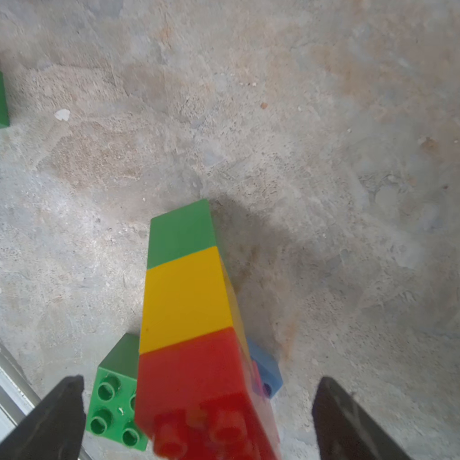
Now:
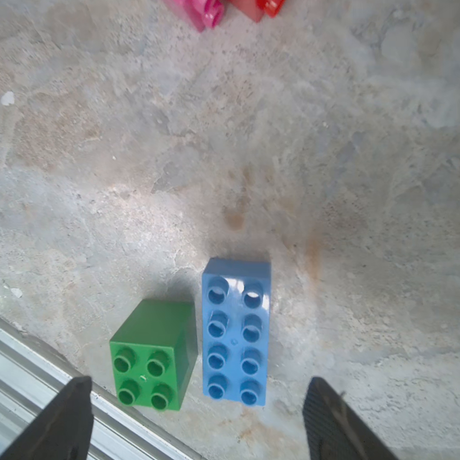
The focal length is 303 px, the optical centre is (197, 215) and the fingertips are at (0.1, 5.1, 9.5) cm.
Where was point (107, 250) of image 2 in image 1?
[108, 277]
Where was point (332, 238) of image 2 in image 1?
[308, 326]
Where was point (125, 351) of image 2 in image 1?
[111, 379]
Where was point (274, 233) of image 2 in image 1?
[262, 308]
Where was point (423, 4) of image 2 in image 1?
[408, 178]
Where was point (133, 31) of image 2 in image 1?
[196, 109]
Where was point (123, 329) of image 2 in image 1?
[110, 356]
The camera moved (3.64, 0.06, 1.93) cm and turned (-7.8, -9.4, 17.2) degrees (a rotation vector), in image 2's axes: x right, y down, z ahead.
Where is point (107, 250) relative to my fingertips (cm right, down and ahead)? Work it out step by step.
In image 1: (108, 277)
Lens distortion: small
With the camera's turn undone = (108, 277) rotated by (7.8, 9.4, -17.2) degrees = (176, 249)
Shift in x = 176 − 107 = 69 px
Pixels from centre = 176 − 197 = -21 px
Depth = (focal length × move right − pixels from centre × move ahead) / shift = (303 × 3.64 − (-21) × 1.93) / 69 = (1102.92 − (-40.53)) / 69 = 1143.45 / 69 = 16.6 cm
Right of the camera = (x − centre x) × depth / focal length = (107 − 197) × 16.6 / 303 = -4.9 cm
Down from the camera = (y − centre y) × depth / focal length = (250 − 215) × 16.6 / 303 = 1.9 cm
Offset = (right, down, depth) − fingertips = (-4.9, 1.9, 16.6) − (0.1, 5.1, 9.5) = (-5.0, -3.2, 7.1) cm
Between the fingers? no
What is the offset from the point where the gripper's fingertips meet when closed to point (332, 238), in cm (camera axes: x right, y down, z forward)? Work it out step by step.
In image 1: (308, 326)
Lens distortion: small
With the camera's turn undone = (308, 326) rotated by (7.8, 9.4, -17.2) degrees = (387, 242)
Shift in x = 387 − 332 = 55 px
Pixels from centre = 387 − 197 = 190 px
Depth = (focal length × move right − pixels from centre × move ahead) / shift = (303 × 3.64 − 190 × 1.93) / 55 = (1102.92 − 366.7) / 55 = 736.22 / 55 = 13.4 cm
Right of the camera = (x − centre x) × depth / focal length = (332 − 197) × 13.4 / 303 = 6.0 cm
Down from the camera = (y − centre y) × depth / focal length = (238 − 215) × 13.4 / 303 = 1.0 cm
Offset = (right, down, depth) − fingertips = (6.0, 1.0, 13.4) − (0.1, 5.1, 9.5) = (5.9, -4.1, 3.9) cm
Between the fingers? no
